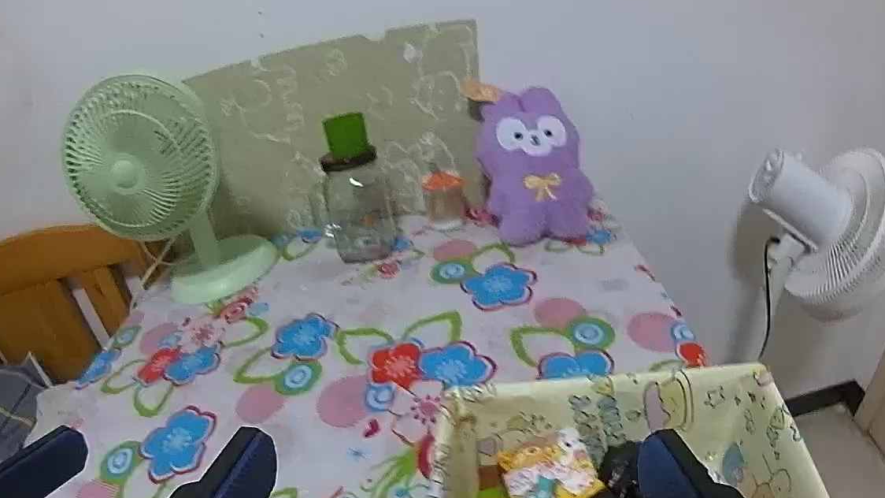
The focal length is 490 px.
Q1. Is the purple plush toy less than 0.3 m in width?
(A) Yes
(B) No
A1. (A)

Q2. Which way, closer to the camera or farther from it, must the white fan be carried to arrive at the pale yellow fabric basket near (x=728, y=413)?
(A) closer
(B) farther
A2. (A)

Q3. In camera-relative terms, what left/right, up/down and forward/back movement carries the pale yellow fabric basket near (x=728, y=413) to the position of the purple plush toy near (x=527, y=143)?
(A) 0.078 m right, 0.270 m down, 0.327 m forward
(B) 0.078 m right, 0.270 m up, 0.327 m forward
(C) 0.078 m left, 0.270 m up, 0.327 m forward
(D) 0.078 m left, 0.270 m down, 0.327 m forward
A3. (C)

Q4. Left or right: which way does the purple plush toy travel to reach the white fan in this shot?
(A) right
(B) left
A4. (A)

